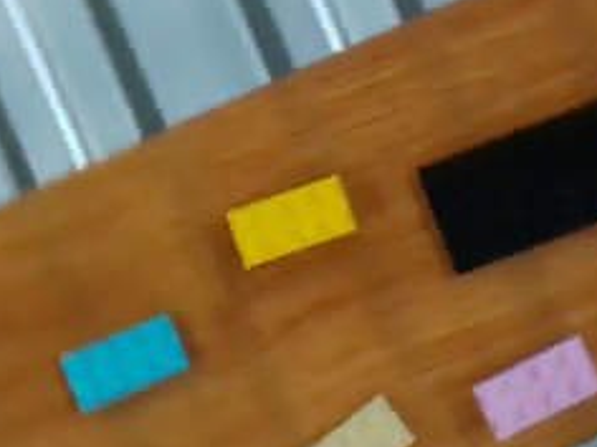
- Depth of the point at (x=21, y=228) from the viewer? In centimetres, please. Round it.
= 33
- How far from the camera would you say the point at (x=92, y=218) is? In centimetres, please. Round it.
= 33
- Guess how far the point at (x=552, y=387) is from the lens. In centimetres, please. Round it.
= 30
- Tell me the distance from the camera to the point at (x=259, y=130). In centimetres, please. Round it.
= 32
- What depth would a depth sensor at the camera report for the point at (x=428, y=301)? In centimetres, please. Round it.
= 31
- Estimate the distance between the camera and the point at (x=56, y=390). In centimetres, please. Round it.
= 33
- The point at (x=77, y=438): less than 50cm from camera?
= yes
